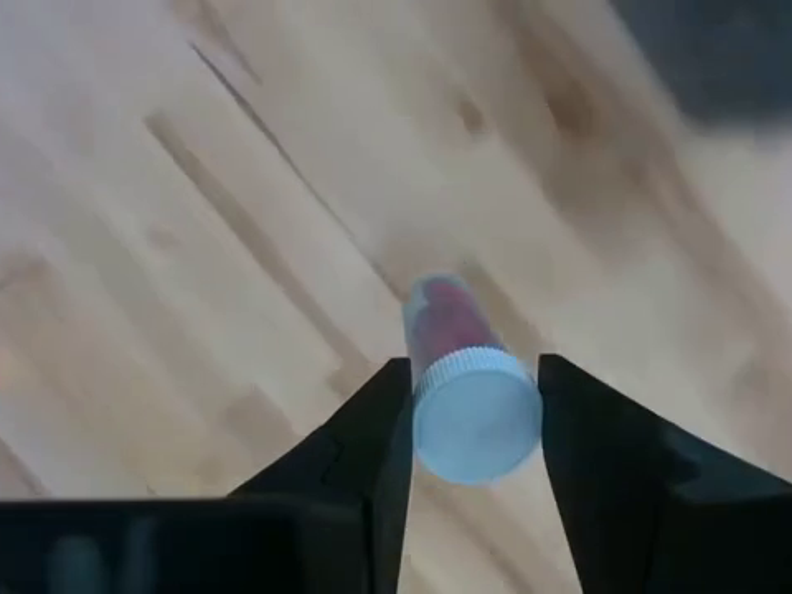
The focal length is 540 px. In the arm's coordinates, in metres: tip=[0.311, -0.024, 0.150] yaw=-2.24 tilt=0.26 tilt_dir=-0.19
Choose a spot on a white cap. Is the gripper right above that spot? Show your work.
White cap: pixel (479, 406)
Going straight down, the gripper lands at: (485, 385)
Error right in the image ~ -0.001 m
Error up in the image ~ -0.001 m
Image right, in the arm's axes = (cos(yaw), sin(yaw)) = (cos(-2.24), sin(-2.24)) = (-0.620, -0.784)
Image up, in the arm's axes = (-sin(yaw), cos(yaw)) = (0.784, -0.620)
Move = error right * image right + error up * image up = -0.001 * (-0.620, -0.784) + (-0.001) * (0.784, -0.620) = (0.000, 0.001) m
Target = tip + move = (0.311, -0.024) + (0.000, 0.001) = (0.311, -0.023) m
Distance to move = sqrt(0.000**2 + 0.001**2) = 0.001 m
Lined up (within 0.02 m)? 0.001 < 0.02, so yes
